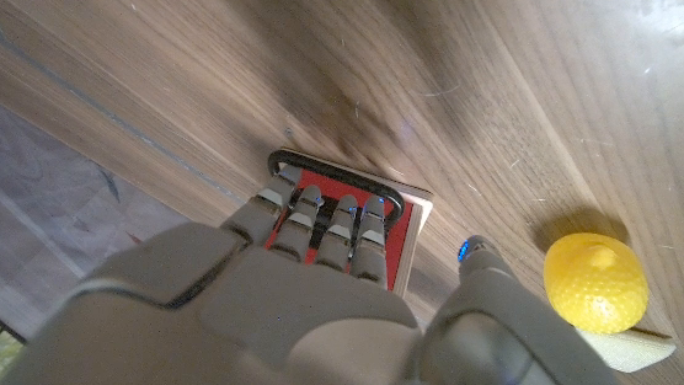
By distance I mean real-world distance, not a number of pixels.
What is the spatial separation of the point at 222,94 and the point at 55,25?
6.16 inches

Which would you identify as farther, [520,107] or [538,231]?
[538,231]

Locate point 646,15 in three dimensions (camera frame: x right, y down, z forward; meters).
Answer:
(0.117, -0.063, 0.105)

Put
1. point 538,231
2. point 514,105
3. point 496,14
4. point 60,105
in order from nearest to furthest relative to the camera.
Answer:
1. point 496,14
2. point 514,105
3. point 538,231
4. point 60,105

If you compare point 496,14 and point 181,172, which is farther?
point 181,172

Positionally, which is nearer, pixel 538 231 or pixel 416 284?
pixel 538 231

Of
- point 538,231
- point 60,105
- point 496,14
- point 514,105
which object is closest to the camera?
point 496,14

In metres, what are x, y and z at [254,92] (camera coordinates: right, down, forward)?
(-0.069, -0.072, 0.216)

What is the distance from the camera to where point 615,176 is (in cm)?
15.9

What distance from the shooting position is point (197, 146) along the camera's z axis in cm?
31.5

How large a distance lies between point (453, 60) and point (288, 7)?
94 mm

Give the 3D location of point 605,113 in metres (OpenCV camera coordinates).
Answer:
(0.132, -0.036, 0.136)

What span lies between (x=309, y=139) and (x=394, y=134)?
0.076 metres

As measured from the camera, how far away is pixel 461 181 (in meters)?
0.208

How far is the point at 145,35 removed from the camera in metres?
0.211

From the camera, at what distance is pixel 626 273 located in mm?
166

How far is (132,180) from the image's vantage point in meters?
0.491

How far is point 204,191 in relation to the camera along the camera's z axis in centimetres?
40.6

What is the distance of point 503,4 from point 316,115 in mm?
129

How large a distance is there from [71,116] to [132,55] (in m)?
0.237

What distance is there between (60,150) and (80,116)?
0.589 feet

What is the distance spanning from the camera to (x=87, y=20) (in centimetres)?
22.2

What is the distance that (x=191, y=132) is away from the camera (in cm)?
29.5
